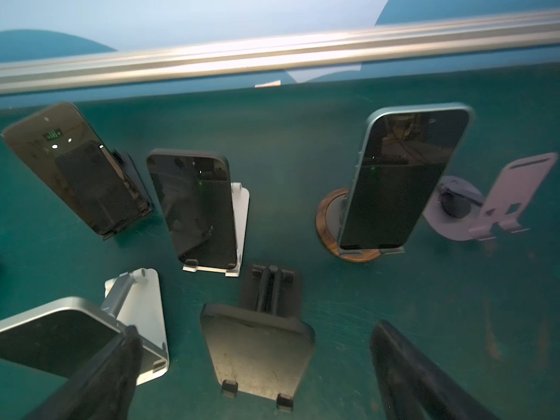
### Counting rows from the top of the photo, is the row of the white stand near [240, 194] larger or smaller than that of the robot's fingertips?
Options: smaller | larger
smaller

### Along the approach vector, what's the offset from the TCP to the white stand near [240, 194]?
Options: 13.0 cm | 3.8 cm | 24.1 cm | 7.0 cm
24.1 cm

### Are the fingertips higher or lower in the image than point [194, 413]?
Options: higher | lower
higher

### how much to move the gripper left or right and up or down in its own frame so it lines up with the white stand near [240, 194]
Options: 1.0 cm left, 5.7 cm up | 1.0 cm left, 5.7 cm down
1.0 cm left, 5.7 cm down

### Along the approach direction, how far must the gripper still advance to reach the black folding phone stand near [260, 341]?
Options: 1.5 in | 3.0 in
1.5 in

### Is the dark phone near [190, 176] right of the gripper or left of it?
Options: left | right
left

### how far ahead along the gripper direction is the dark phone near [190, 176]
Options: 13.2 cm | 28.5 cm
13.2 cm

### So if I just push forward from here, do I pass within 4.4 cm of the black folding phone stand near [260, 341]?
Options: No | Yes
No

